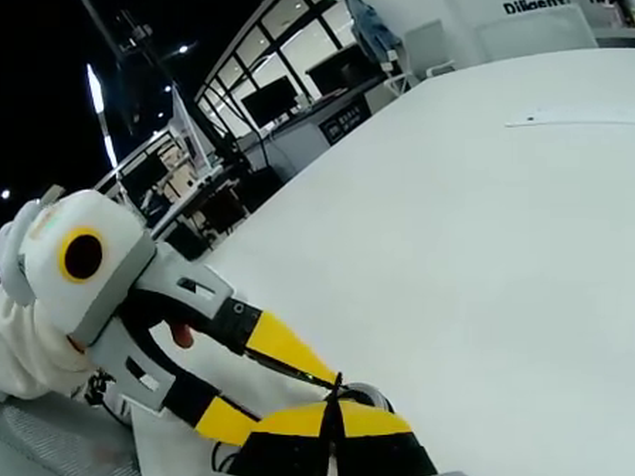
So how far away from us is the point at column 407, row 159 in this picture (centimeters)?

40.5 centimeters

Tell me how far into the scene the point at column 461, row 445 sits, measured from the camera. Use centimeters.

10.3 centimeters

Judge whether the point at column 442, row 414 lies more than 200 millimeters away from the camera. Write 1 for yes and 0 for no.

0

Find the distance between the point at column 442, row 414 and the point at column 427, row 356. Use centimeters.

3.9 centimeters

